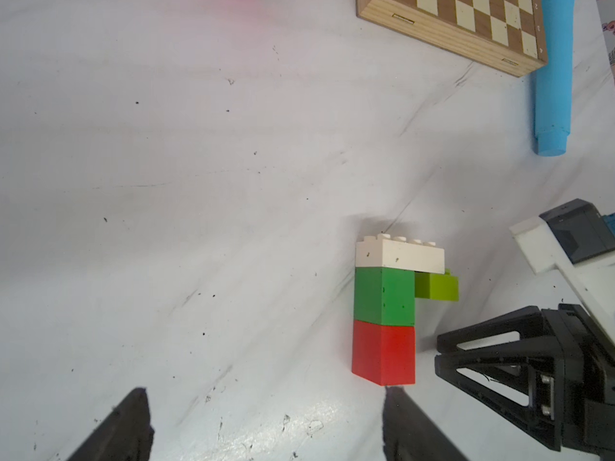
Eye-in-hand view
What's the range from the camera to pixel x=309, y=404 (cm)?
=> It's roughly 23.6 cm from the lens.
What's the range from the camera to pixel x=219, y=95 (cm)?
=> Approximately 22.5 cm.
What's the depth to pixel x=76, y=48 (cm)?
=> Around 18.2 cm.
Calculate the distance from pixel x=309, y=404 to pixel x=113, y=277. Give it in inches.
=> approx 6.2 in
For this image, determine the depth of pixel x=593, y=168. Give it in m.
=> Roughly 0.475 m from the viewpoint.
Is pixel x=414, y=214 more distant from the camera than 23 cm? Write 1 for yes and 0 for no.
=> 1
